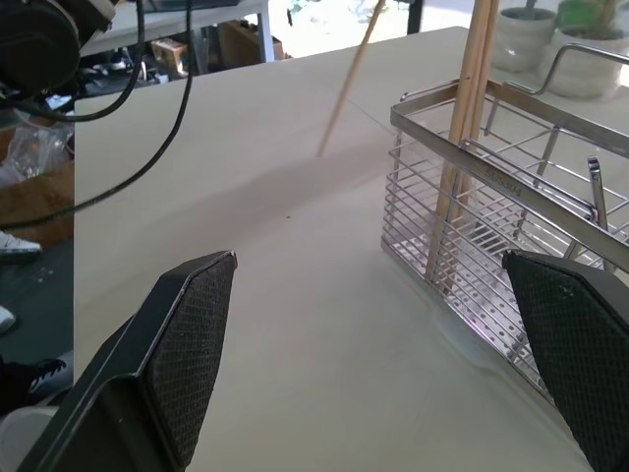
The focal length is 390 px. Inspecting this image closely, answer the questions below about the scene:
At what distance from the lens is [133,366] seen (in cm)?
5.7

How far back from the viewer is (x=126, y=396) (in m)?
0.06

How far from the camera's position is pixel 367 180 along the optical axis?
430mm

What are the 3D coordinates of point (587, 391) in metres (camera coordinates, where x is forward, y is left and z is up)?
(0.070, -0.051, -0.029)

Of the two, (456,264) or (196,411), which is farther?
(456,264)

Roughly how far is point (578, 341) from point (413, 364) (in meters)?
0.21

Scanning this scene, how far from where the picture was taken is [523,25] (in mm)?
601

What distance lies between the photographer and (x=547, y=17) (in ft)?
1.94

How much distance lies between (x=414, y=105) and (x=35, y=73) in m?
0.24

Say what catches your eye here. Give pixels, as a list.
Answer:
- wire basket [511,186]

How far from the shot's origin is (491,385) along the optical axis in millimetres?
252

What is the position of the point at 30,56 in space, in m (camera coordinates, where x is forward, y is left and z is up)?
(0.236, 0.172, 0.111)

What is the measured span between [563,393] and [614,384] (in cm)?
1.5

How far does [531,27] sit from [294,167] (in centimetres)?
46.0

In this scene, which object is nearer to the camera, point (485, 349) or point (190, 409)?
point (190, 409)

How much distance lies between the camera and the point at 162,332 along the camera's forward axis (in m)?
0.06

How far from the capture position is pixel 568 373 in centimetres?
7.6

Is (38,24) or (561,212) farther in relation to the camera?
(38,24)
